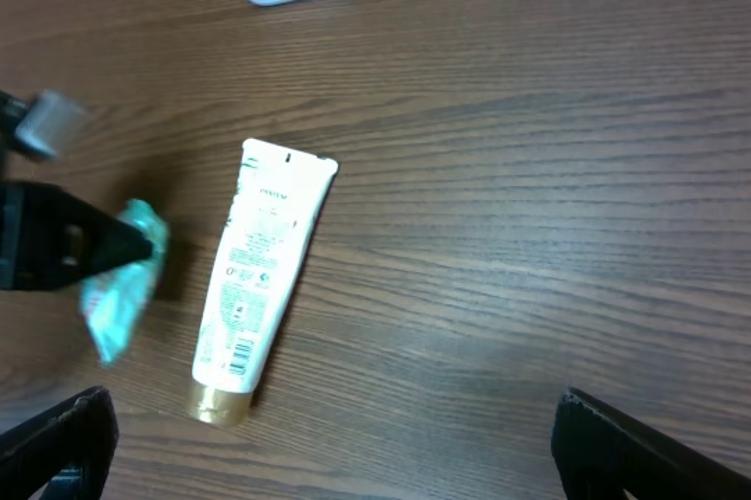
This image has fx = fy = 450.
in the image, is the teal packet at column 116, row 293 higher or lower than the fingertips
The teal packet at column 116, row 293 is higher in the image.
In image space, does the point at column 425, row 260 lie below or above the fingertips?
In the picture, the point at column 425, row 260 is above the fingertips.
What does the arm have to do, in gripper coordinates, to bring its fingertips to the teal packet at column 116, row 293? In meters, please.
You'd move 0.172 m to the left, 0.108 m down and 0.234 m forward.
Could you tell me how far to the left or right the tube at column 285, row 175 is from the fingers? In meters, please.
0.038 m to the left, approximately.
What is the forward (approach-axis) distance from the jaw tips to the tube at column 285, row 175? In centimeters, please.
Around 27.0 cm forward.
